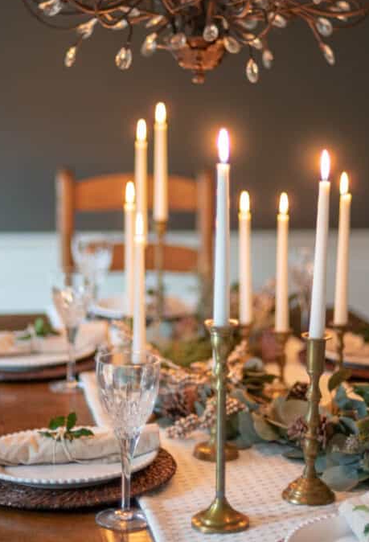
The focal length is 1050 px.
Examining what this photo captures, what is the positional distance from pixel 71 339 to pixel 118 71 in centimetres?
187

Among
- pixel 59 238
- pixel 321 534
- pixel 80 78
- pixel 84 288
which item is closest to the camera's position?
pixel 321 534

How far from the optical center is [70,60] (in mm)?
1839

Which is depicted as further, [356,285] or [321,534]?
[356,285]

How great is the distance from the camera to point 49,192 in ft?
12.2

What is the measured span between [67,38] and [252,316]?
5.61 ft

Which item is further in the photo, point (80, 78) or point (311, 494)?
point (80, 78)

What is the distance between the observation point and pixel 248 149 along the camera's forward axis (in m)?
3.78

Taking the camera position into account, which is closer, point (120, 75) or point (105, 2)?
point (105, 2)

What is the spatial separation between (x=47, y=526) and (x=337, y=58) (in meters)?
2.78

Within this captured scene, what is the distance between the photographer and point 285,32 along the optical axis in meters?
3.72

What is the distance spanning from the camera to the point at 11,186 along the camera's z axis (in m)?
3.69

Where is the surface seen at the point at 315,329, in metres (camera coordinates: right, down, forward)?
(0.17, 0.07, 1.33)

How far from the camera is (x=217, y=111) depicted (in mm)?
3729

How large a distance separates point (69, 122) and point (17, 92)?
0.21 m

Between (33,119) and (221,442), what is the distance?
100 inches

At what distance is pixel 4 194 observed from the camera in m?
3.69

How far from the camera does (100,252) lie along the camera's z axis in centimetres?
244

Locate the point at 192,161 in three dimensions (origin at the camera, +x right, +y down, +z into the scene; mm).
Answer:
(29, -392, 3735)

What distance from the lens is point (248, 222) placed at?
165cm

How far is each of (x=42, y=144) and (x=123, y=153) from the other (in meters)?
0.29

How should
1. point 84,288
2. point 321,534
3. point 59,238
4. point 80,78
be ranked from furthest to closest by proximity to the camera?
point 80,78
point 59,238
point 84,288
point 321,534

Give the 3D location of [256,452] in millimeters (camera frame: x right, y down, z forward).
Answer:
(110, 277, 1618)
